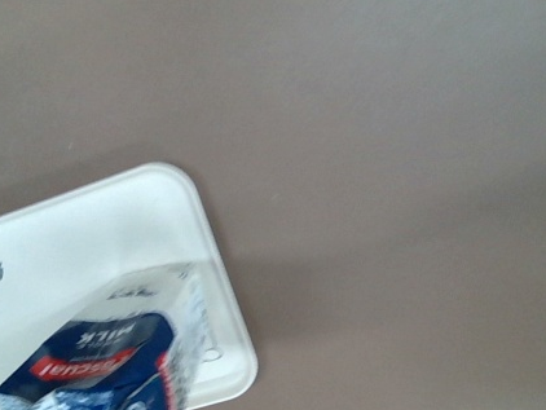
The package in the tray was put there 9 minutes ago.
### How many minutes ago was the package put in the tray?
The package was put in the tray 9 minutes ago.

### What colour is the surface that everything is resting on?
The surface is greyish brown.

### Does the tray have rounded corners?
Yes, the tray has rounded corners.

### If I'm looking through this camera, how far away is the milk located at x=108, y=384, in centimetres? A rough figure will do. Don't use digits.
twenty-three centimetres

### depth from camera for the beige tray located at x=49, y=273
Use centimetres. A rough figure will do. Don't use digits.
forty-two centimetres

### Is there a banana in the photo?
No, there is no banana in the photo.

